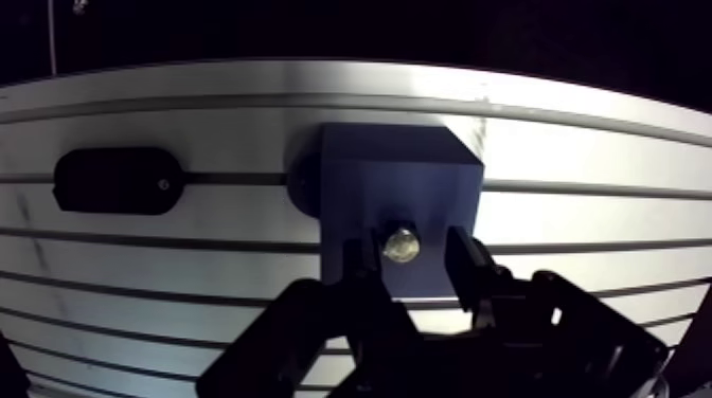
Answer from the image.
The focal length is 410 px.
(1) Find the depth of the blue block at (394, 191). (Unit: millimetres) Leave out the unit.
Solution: 178
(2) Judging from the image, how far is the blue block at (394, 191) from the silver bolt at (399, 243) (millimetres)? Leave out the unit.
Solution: 24
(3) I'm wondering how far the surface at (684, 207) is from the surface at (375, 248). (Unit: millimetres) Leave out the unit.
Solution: 312
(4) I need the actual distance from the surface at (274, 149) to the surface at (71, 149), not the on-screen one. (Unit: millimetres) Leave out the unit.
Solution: 151
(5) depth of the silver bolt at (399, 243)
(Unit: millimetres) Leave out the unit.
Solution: 180
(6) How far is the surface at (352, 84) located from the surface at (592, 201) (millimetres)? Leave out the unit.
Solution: 197
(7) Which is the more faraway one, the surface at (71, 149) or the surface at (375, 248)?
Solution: surface at (71, 149)
